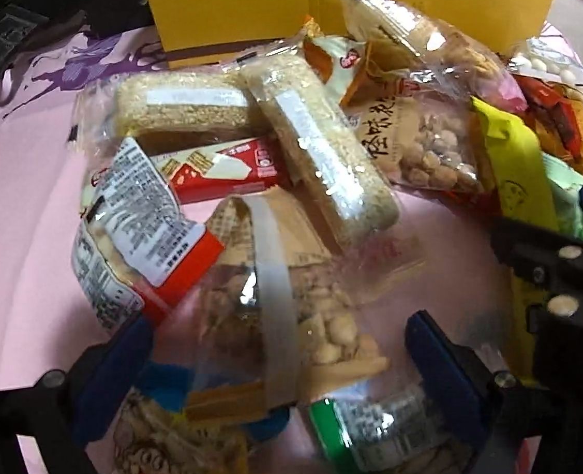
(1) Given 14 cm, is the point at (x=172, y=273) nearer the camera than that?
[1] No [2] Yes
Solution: 2
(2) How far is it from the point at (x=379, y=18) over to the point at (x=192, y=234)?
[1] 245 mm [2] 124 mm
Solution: 2
